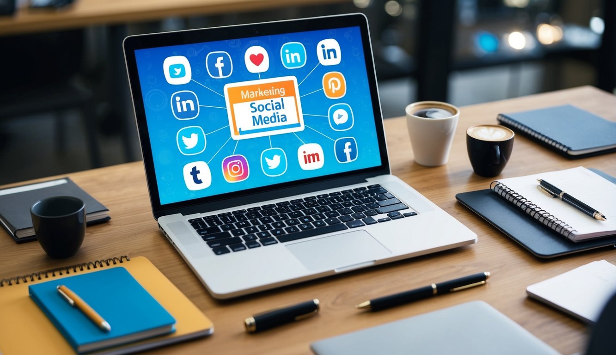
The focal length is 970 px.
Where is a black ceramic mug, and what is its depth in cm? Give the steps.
Location: (59, 224)
Edges: (55, 196), (64, 257)
Apparent span = √((64 − 55)² + (257 − 196)²) = 62 px
True span ≈ 7.2 cm
Depth = focal length × true span / apparent span = 970 × 7.2 / 62 = 112.6 cm
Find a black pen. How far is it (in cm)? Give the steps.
Location: (425, 292)
Edges: (355, 307), (489, 276)
Apparent span = √((489 − 355)² + (307 − 276)²) = 138 px
True span ≈ 15.1 cm
Depth = focal length × true span / apparent span = 970 × 15.1 / 138 = 106.1 cm
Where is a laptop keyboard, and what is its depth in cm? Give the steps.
Location: (299, 219)
Edges: (199, 234), (405, 205)
Apparent span = √((405 − 199)² + (234 − 205)²) = 208 px
True span ≈ 25.4 cm
Depth = focal length × true span / apparent span = 970 × 25.4 / 208 = 118.5 cm
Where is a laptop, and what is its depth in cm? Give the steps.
Location: (274, 155)
Edges: (129, 36), (414, 256)
Apparent span = √((414 − 129)² + (256 − 36)²) = 360 px
True span ≈ 45.6 cm
Depth = focal length × true span / apparent span = 970 × 45.6 / 360 = 122.9 cm
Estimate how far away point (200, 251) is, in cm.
112.4
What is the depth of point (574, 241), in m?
1.14
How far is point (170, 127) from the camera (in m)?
1.21
